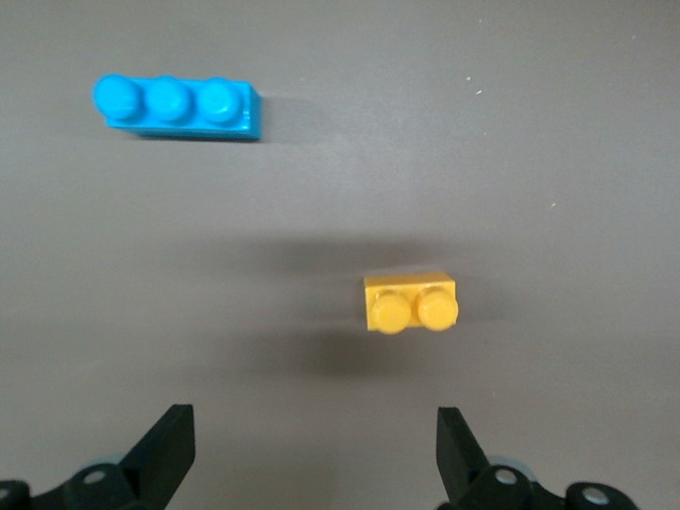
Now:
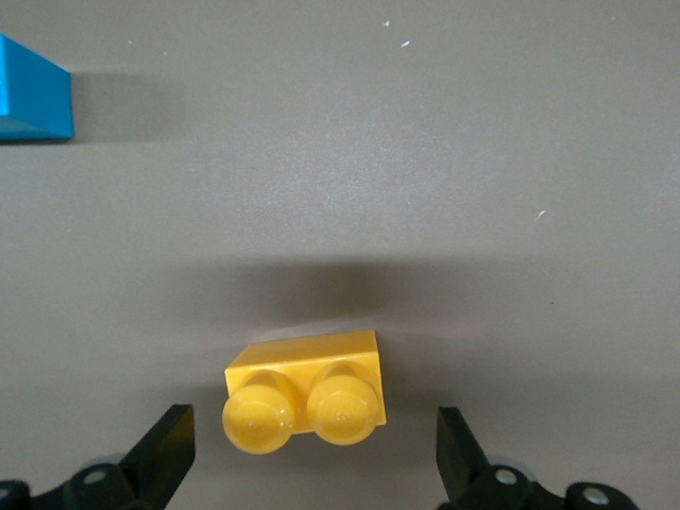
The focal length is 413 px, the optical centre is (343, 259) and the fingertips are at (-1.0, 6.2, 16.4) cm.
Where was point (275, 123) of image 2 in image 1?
[391, 138]
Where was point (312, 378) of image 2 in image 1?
[416, 295]
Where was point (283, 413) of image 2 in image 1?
[406, 311]
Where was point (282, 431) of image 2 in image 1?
[405, 320]
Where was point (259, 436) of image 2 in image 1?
[395, 322]
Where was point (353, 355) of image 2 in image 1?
[440, 283]
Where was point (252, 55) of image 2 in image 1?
[379, 93]
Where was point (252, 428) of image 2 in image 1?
[390, 318]
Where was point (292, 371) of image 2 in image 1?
[404, 290]
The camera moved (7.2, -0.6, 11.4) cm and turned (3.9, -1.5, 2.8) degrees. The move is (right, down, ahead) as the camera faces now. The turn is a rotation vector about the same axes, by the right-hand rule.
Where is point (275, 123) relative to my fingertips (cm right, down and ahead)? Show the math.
Same point in image 1: (391, 138)
Lens distortion: small
Without the rotation = (391, 138) rotated by (-3.9, 1.5, -2.8) degrees = (396, 165)
Parallax in x = 396 − 275 = 121 px
Pixels from centre = 396 − 343 = 53 px
Depth = (focal length × move right − pixels from centre × move ahead) / parallax = (413 × 7.2 − 53 × 11.4) / 121 = (2973.6 − 604.2) / 121 = 2369.4 / 121 = 19.6 cm
Right of the camera = (x − centre x) × depth / focal length = (275 − 343) × 19.6 / 413 = -3.2 cm
Down from the camera = (y − centre y) × depth / focal length = (123 − 259) × 19.6 / 413 = -6.5 cm
From the fingertips = (right, down, depth) − fingertips = (-3.2, -6.5, 19.6) − (-1.0, 6.2, 16.4) = (-2.2, -12.7, 3.2) cm
Between the fingers? no
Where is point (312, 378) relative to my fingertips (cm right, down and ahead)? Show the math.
Same point in image 1: (416, 295)
Lens distortion: small
Without the rotation = (416, 295) rotated by (-3.9, 1.5, -2.8) degrees = (430, 320)
Parallax in x = 430 − 312 = 118 px
Pixels from centre = 430 − 343 = 87 px
Depth = (focal length × move right − pixels from centre × move ahead) / parallax = (413 × 7.2 − 87 × 11.4) / 118 = (2973.6 − 991.8) / 118 = 1981.8 / 118 = 16.8 cm
Right of the camera = (x − centre x) × depth / focal length = (312 − 343) × 16.8 / 413 = -1.3 cm
Down from the camera = (y − centre y) × depth / focal length = (378 − 259) × 16.8 / 413 = 4.8 cm
From the fingertips = (right, down, depth) − fingertips = (-1.3, 4.8, 16.8) − (-1.0, 6.2, 16.4) = (-0.3, -1.4, 0.4) cm
Between the fingers? maybe
